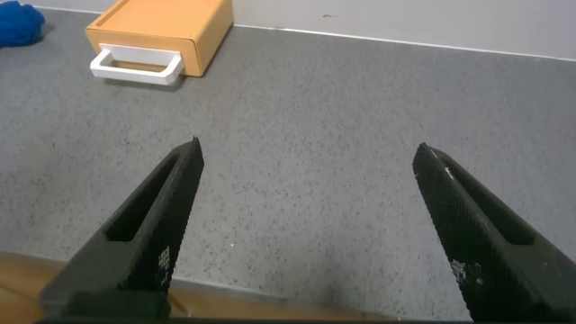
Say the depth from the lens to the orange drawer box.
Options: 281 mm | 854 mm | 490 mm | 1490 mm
490 mm
